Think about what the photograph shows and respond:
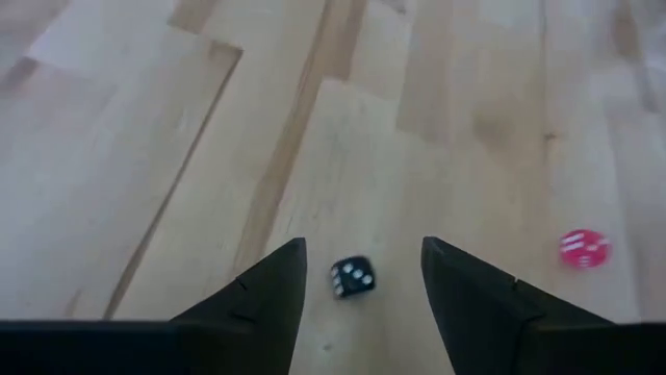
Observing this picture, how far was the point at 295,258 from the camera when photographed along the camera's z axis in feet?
0.290

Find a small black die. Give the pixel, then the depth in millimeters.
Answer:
(353,277), 131 millimeters

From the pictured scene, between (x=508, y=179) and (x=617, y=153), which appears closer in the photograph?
(x=508, y=179)

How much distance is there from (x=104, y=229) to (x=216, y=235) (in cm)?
4.2

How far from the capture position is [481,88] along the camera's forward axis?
20.1cm

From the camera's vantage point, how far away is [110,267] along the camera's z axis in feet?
0.407

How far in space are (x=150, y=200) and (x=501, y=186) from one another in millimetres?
166

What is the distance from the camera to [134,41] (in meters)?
0.166

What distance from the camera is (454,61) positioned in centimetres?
20.6

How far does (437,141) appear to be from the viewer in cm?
17.8

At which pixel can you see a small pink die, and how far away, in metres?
(581, 248), 0.160 metres

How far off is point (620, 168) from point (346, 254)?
0.581ft

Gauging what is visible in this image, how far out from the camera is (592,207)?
0.593 feet

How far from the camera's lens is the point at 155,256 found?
12.9cm

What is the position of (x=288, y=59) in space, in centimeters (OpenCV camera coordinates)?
(-2.5, -7.0, 18.1)

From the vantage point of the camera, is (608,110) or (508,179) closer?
(508,179)

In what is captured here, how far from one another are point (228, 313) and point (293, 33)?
169 millimetres

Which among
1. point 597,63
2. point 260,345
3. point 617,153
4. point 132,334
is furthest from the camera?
point 597,63

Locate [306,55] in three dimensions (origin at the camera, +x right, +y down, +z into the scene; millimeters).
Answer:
(-16, -74, 184)
